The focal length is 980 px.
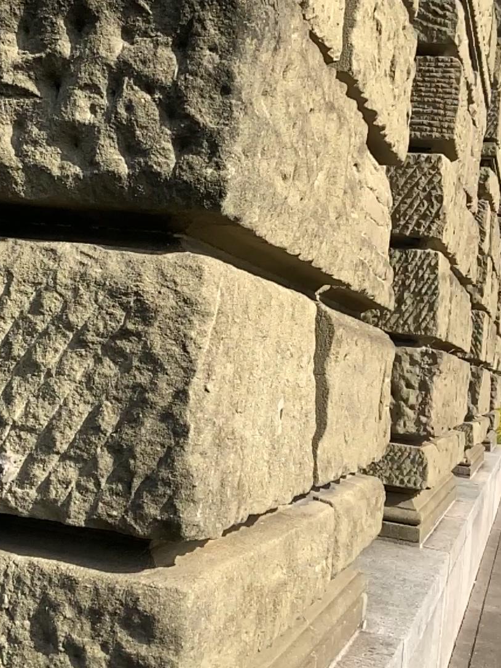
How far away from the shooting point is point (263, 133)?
1715mm

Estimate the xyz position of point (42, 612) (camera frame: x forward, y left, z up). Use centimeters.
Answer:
(151, 32, -42)

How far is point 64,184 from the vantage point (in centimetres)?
156

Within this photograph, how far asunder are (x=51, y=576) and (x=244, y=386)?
0.50 metres

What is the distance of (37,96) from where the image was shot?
5.23 feet

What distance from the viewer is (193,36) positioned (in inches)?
60.5

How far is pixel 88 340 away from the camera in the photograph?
155 centimetres

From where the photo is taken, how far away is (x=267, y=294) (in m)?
1.90

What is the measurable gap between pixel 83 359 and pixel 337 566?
54.2 inches

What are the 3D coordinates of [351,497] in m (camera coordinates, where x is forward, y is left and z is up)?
(2.79, -0.28, -0.46)

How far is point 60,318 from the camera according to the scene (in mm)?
1559

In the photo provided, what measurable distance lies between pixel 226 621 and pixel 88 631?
0.42 meters

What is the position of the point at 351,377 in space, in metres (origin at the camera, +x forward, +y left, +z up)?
(2.82, -0.29, -0.12)

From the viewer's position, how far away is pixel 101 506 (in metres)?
1.53

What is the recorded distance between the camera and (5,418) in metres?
1.57
